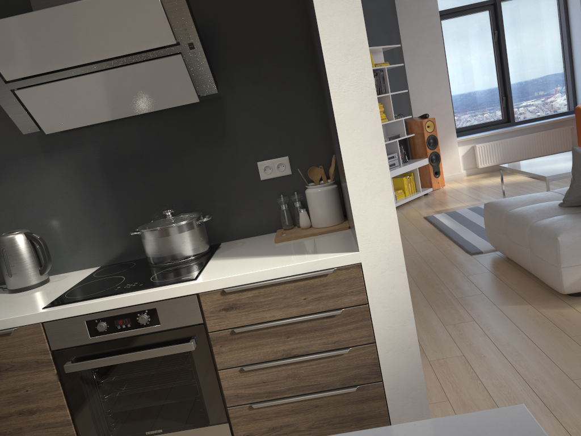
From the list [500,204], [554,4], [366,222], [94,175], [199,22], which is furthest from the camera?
[554,4]

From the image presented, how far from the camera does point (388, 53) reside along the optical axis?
707cm

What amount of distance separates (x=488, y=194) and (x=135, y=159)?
500 cm

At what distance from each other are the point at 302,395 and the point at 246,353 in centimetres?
27

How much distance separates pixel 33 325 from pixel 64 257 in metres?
0.63

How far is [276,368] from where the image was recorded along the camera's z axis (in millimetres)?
1868

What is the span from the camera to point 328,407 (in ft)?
6.21

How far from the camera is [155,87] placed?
2.13 meters

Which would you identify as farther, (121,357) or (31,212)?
(31,212)

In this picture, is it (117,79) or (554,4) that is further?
(554,4)

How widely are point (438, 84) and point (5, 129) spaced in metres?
6.32

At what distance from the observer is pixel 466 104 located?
7865 millimetres

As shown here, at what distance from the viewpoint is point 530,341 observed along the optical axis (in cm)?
260

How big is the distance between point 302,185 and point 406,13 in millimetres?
5821

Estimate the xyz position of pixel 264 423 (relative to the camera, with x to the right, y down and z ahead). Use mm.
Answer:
(-98, 782, 1914)

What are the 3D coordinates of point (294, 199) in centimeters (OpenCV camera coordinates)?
(2, -8, 229)

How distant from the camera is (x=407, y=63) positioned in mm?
7331

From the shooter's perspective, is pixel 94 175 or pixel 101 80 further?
pixel 94 175

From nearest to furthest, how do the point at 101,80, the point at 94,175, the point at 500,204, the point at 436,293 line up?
1. the point at 101,80
2. the point at 94,175
3. the point at 436,293
4. the point at 500,204

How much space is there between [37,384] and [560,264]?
2.70 m

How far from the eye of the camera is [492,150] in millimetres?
7568

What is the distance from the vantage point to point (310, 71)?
224 cm

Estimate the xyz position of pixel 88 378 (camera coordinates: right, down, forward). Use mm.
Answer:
(-763, 607, 1904)
